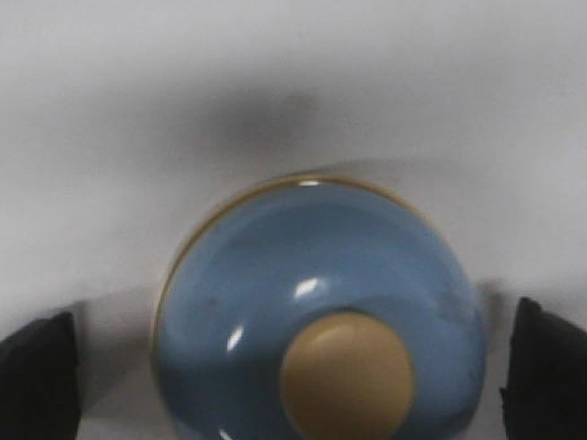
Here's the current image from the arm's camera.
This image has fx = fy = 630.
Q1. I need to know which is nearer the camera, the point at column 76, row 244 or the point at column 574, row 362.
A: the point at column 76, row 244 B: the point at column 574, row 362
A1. B

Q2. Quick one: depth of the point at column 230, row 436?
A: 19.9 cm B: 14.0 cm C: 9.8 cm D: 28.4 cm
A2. C

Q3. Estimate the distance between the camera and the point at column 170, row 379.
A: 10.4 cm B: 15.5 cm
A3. A

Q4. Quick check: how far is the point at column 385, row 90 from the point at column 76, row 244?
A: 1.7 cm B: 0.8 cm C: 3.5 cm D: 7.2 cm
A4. D

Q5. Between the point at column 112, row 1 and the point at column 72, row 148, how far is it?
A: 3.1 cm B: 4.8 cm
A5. A

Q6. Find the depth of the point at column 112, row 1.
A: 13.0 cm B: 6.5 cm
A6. A

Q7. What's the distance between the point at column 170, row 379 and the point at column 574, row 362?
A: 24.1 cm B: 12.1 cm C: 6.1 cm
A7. C

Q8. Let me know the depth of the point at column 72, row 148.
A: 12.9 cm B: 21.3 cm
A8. A

